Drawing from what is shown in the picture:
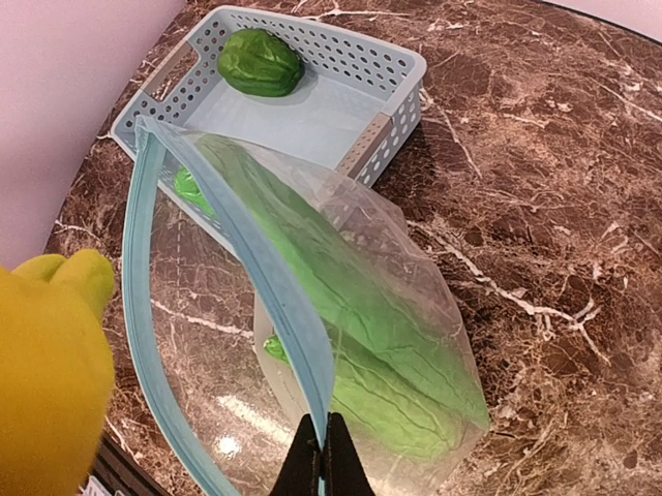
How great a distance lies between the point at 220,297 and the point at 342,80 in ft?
0.845

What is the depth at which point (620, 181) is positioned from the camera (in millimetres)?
240

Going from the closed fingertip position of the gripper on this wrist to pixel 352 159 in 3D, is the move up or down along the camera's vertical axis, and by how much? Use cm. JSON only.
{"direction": "up", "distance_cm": 11.2}

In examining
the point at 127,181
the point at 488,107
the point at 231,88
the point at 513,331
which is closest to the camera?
the point at 513,331

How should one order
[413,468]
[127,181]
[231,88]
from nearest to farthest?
1. [413,468]
2. [231,88]
3. [127,181]

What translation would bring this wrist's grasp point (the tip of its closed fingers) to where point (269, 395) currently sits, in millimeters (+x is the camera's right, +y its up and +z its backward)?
(-46, -76, -196)

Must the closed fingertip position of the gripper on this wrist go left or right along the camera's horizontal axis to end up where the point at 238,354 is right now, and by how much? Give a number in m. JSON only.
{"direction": "left", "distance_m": 0.078}

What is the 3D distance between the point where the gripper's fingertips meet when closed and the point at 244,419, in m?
0.235

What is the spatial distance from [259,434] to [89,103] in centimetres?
60.5

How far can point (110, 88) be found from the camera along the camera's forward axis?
53.5cm

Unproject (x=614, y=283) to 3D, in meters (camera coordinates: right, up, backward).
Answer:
(0.245, -0.029, -0.224)

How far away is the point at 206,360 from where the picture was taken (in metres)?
0.325

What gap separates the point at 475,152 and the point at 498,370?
19.0 centimetres

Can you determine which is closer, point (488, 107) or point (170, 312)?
point (488, 107)

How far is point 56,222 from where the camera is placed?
48.6cm

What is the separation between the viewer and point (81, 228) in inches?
17.77

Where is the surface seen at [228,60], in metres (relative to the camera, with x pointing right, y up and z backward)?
(-0.101, 0.203, -0.336)

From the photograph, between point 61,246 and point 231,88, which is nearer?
point 231,88

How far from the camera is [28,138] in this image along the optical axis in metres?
0.429

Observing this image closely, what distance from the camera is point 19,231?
0.458 m

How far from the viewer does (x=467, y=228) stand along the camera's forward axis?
280mm

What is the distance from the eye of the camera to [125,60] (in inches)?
21.25

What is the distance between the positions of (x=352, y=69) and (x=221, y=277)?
0.243 meters

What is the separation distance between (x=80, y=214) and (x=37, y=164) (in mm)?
141

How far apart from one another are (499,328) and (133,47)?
736 millimetres

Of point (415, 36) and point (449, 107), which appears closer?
point (449, 107)

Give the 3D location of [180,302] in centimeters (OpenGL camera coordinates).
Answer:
(-14.9, -5.7, -35.2)
